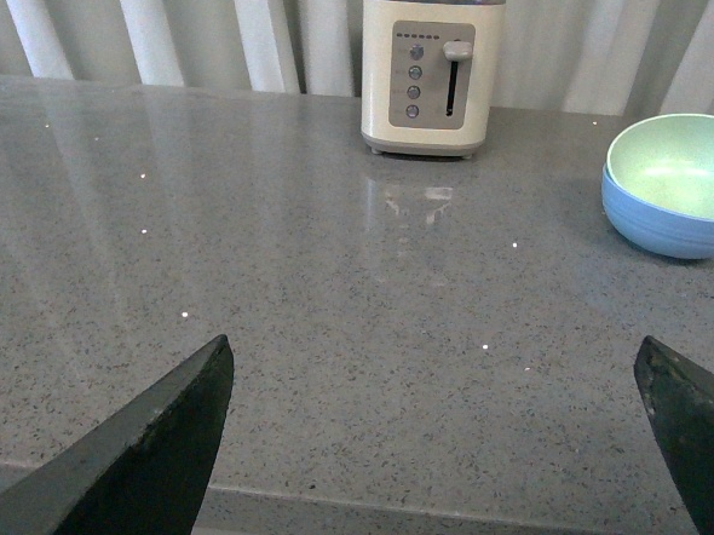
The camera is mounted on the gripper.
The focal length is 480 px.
[request] What lateral offset separates the green bowl at pixel (703, 166) from the gripper's fingertips?
[reply] 281 mm right.
[request] What lateral offset separates the blue bowl at pixel (668, 233) from the gripper's fingertips?
[reply] 222 mm right.
[request] How far forward is the green bowl at pixel (703, 166), measured from the fingertips along where the gripper points?
[reply] ~337 mm.
